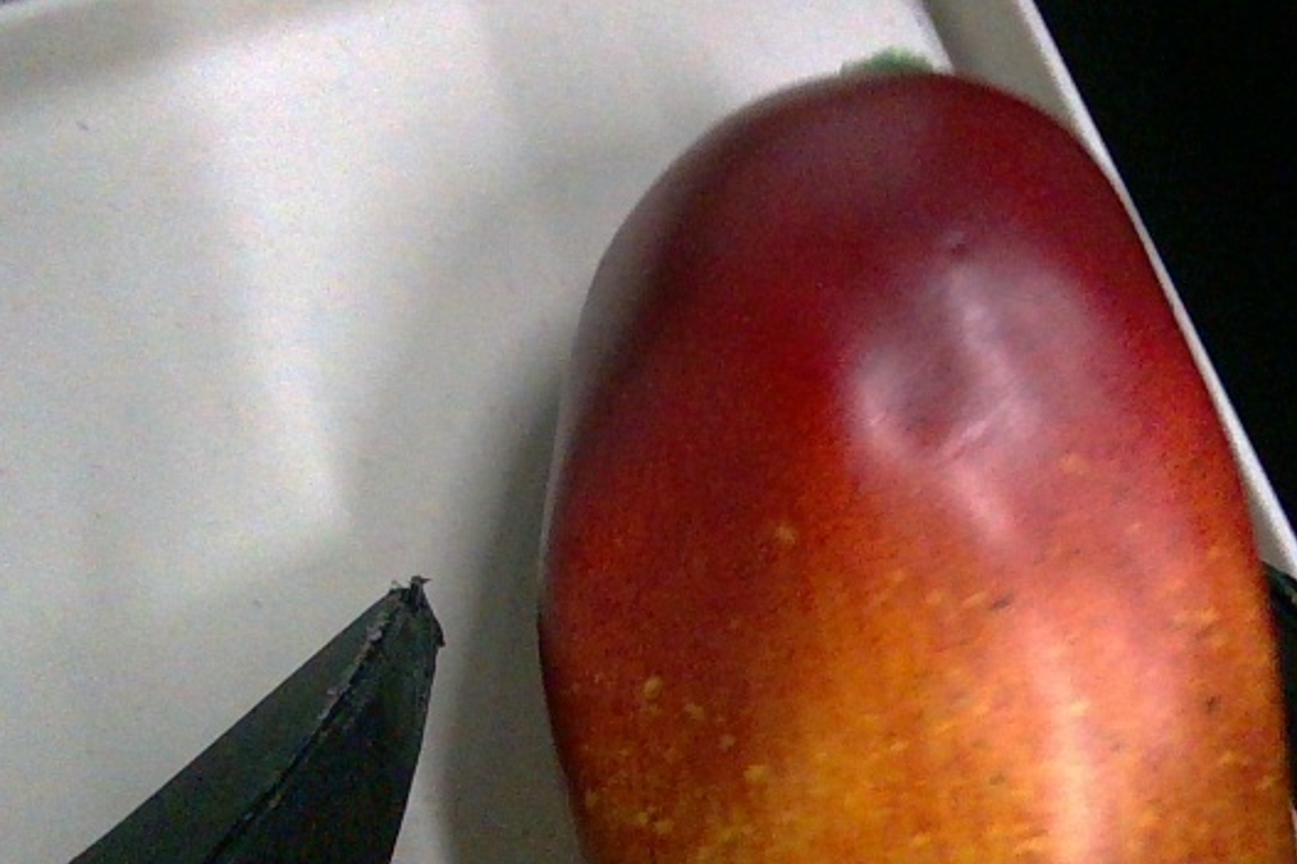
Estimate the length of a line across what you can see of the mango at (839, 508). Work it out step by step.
Real size: about 5.3 cm
Opposite edges: (557, 508), (1246, 508)
Apparent size = 1246 - 557 = 689 px
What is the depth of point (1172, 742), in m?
0.07
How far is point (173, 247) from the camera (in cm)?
12.3
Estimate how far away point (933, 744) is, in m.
0.06
